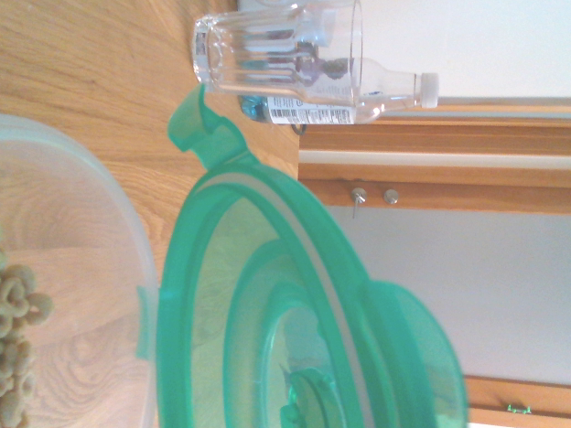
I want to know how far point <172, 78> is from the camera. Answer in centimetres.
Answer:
approximately 41.6 cm
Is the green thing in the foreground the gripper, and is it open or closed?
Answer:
The green thing looks like a plastic lid with clips, and no gripper can be clearly seen, so I can't tell whether it's open or closed.
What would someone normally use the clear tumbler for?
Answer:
Drinking beverages
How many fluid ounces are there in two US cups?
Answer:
Two US cups hold 16 US fluid ounces.
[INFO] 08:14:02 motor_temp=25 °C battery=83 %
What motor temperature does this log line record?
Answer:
25 °C
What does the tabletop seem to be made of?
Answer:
It seems to be made of wood, or something with a wood-like finish.
